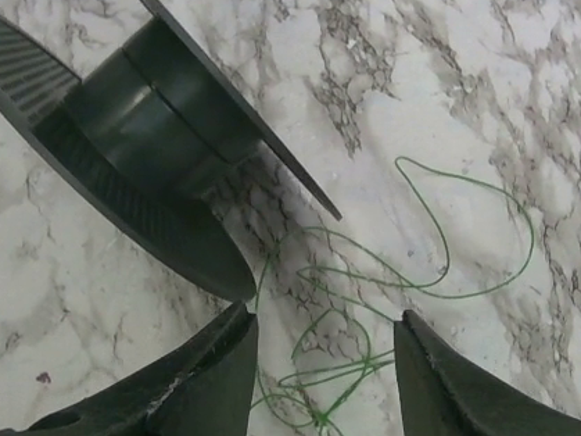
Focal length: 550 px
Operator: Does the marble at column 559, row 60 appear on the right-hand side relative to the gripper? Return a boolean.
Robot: True
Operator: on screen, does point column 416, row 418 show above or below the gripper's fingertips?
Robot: Below
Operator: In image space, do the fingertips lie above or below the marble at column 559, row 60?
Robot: Below
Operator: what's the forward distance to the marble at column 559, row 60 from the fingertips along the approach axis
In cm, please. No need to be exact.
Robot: About 30 cm
